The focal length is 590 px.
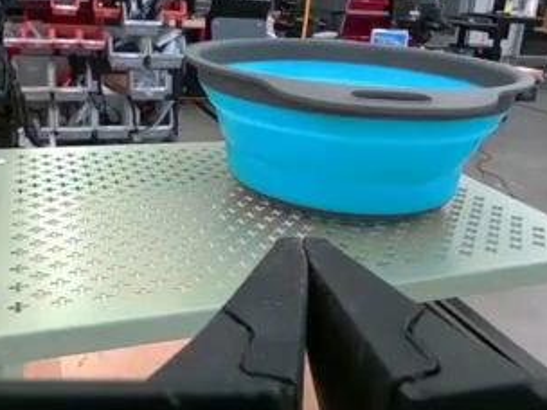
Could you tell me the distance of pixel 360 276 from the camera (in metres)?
0.089

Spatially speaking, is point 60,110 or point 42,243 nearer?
point 42,243

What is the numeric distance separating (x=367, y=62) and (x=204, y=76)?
16.8 centimetres

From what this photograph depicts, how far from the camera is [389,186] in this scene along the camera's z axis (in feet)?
1.011

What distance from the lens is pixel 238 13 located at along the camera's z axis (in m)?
2.345

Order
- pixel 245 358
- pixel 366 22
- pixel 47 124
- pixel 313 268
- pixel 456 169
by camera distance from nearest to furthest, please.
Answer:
1. pixel 245 358
2. pixel 313 268
3. pixel 456 169
4. pixel 47 124
5. pixel 366 22

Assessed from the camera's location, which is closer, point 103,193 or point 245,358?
point 245,358

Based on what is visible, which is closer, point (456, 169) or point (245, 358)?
point (245, 358)

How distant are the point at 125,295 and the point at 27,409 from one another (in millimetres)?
209

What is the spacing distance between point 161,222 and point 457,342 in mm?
255

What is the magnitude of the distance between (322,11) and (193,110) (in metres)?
1.191

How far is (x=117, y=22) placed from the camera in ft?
7.261

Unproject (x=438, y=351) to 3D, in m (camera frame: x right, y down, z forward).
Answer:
(0.018, 0.016, 0.066)

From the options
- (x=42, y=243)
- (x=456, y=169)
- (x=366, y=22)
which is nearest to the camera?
(x=42, y=243)

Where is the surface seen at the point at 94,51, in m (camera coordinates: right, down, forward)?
(-0.713, -0.611, 2.241)

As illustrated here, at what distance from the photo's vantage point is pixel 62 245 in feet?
0.898

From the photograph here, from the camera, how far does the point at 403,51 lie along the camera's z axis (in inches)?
16.82

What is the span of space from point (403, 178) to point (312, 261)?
0.221 m

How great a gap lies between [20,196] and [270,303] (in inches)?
11.25

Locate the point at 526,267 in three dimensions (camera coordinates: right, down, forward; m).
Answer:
(0.124, 0.030, 0.298)

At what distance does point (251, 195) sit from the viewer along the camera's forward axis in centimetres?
35.8

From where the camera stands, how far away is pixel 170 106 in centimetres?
242.0

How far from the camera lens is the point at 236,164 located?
0.342 metres
